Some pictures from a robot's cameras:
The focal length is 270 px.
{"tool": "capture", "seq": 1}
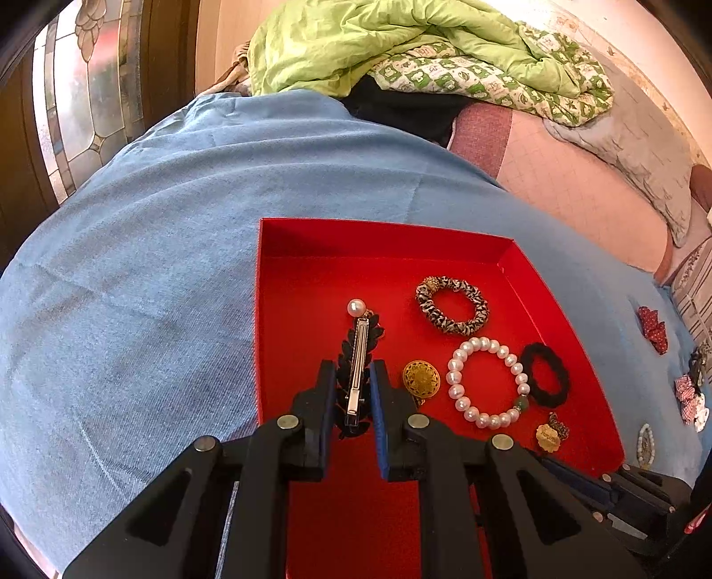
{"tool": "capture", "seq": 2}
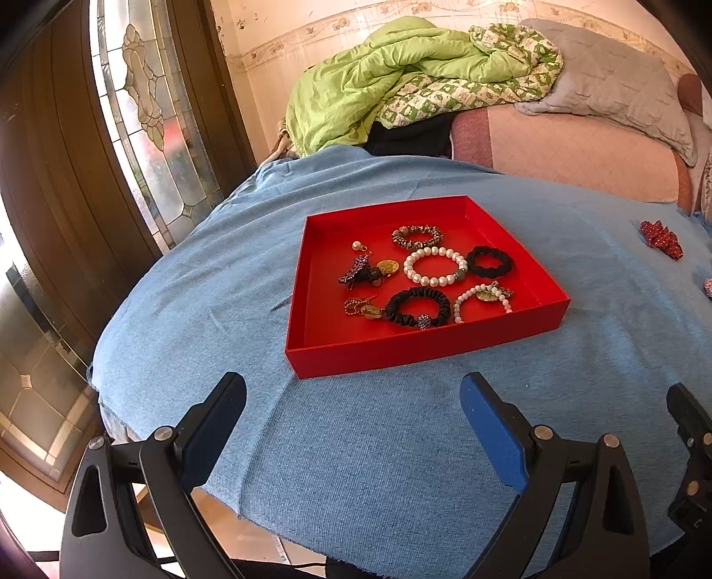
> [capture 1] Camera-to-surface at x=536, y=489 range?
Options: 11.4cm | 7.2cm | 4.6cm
4.6cm
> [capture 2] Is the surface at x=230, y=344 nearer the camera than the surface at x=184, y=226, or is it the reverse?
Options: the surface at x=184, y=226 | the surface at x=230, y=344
the surface at x=230, y=344
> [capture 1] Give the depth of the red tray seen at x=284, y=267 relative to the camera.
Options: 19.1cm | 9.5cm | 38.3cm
19.1cm
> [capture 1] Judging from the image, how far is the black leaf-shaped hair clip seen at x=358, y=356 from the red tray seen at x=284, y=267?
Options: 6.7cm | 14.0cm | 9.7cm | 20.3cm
9.7cm
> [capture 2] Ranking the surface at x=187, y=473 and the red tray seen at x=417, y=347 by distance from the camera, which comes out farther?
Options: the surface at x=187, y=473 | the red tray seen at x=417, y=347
the red tray seen at x=417, y=347
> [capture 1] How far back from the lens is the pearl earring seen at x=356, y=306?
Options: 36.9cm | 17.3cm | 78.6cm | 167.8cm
17.3cm
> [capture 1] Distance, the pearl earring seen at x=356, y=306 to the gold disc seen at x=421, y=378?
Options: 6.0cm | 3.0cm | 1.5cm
6.0cm
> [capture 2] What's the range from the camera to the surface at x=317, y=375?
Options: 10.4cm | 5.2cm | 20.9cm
20.9cm
